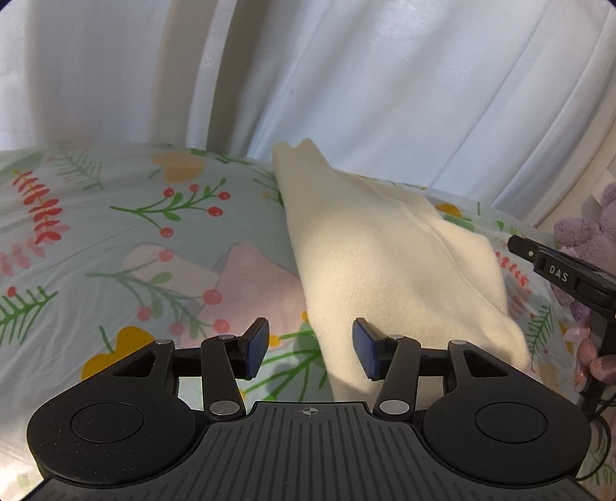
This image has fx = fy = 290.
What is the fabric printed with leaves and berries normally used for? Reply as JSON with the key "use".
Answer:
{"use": "covering a bed"}
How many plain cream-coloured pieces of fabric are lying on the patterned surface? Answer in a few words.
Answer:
Just one
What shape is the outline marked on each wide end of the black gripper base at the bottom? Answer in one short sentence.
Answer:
Each outline is round.
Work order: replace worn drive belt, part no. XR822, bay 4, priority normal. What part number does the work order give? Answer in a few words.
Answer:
XR822
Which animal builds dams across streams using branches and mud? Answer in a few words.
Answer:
The beaver
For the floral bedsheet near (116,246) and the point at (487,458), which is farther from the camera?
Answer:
floral bedsheet near (116,246)
